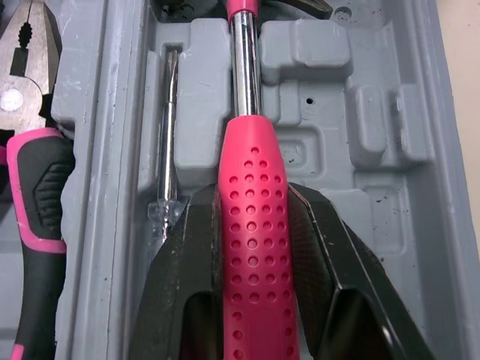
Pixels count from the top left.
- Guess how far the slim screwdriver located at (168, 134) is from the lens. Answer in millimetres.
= 104
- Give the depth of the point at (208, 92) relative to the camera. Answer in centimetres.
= 10.6
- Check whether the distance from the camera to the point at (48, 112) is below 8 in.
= Yes
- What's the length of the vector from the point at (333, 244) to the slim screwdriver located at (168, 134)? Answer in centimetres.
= 6.8
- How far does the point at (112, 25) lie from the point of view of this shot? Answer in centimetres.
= 11.1
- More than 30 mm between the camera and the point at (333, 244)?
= Yes
